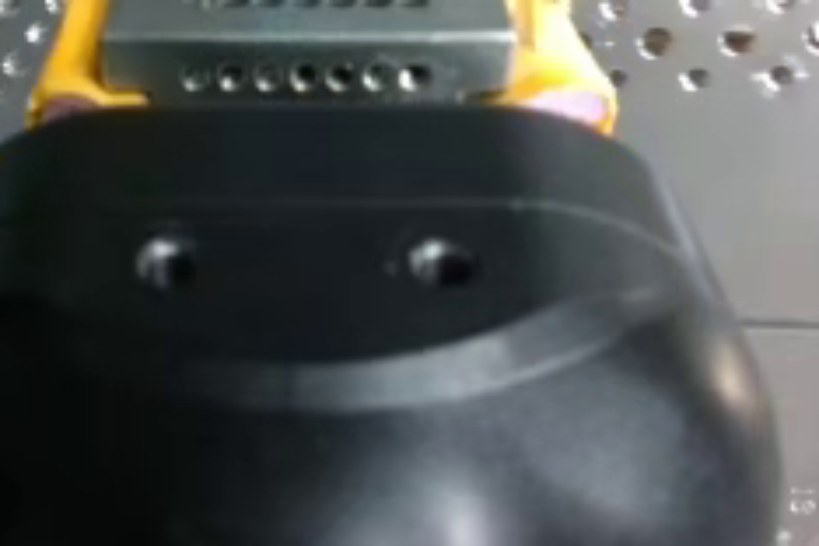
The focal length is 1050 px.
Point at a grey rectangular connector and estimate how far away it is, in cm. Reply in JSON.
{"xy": [379, 33], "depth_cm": 11.8}
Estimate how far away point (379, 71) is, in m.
0.121
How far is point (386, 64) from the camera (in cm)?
12.0
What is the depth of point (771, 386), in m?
0.295
